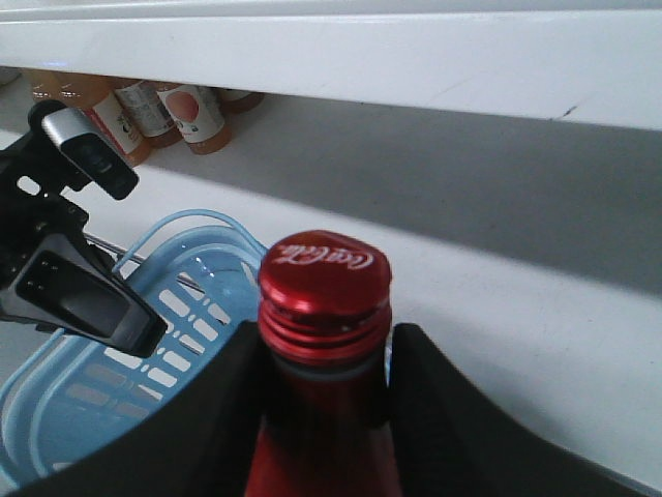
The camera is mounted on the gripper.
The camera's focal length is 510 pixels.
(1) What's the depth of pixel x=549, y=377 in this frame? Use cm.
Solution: About 36.6 centimeters
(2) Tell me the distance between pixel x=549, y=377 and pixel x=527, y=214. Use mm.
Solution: About 168 millimeters
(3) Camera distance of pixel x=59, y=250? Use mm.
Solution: About 273 millimeters
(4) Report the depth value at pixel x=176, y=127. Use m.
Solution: About 0.772 meters
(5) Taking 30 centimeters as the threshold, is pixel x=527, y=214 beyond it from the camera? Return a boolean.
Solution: True
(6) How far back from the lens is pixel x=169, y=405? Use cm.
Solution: About 8.1 centimeters
